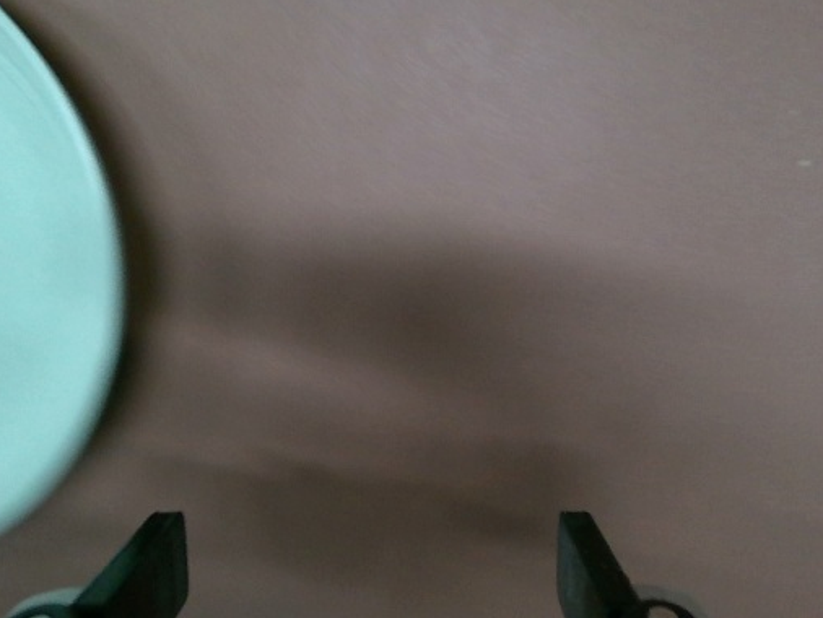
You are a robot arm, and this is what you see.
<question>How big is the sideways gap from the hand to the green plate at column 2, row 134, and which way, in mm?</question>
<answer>left by 115 millimeters</answer>
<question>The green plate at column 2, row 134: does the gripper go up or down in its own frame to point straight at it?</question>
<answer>up</answer>
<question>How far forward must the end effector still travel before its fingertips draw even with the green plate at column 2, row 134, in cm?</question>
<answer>3.5 centimeters</answer>
